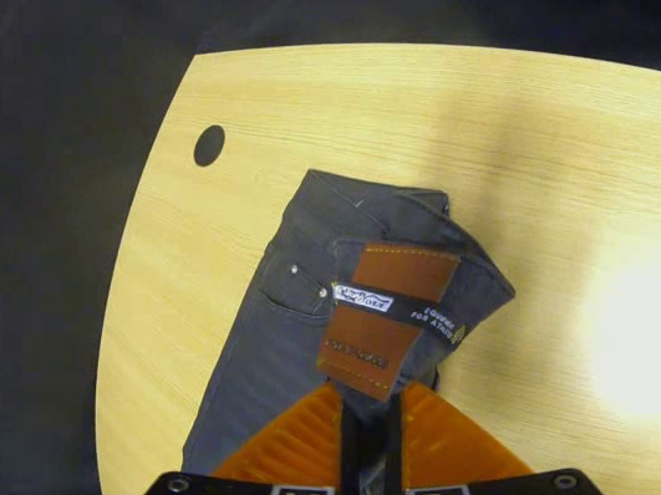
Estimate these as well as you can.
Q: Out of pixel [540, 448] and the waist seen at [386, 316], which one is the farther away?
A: Pixel [540, 448] is further away.
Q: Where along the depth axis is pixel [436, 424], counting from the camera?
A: Its depth is about 4.0 in.
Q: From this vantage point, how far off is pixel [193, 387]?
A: Close to 16.1 in.
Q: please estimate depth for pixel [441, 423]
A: About 4.1 in from the camera.
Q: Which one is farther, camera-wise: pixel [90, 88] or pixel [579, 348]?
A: I think pixel [90, 88].
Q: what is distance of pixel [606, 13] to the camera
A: That's 20.5 in.
